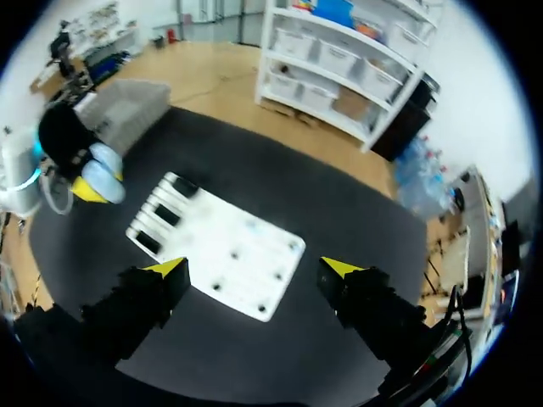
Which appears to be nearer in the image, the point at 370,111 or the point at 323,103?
the point at 323,103

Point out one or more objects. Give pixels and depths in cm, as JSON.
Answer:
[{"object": "board", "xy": [223, 253], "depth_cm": 28.0}]

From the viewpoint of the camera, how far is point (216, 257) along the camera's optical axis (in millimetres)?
277

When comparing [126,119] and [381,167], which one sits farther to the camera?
[381,167]

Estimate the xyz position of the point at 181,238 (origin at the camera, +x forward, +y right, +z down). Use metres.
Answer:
(0.281, -0.136, 0.070)

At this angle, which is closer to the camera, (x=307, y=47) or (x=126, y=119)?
(x=126, y=119)

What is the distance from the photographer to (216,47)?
7.497 feet

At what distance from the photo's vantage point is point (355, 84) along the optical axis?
100.0 cm

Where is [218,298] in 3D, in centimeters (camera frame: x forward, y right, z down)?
(24.8, -6.7, 16.1)

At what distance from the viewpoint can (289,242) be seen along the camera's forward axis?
30.2 cm

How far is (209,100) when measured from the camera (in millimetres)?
1575

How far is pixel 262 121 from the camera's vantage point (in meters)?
1.50

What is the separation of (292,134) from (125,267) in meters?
1.49

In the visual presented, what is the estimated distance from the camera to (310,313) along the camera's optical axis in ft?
0.84

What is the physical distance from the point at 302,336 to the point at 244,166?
0.35 metres

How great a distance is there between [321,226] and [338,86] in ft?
4.92

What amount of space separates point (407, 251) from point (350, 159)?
1266 mm

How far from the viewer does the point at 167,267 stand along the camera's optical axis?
0.08 meters
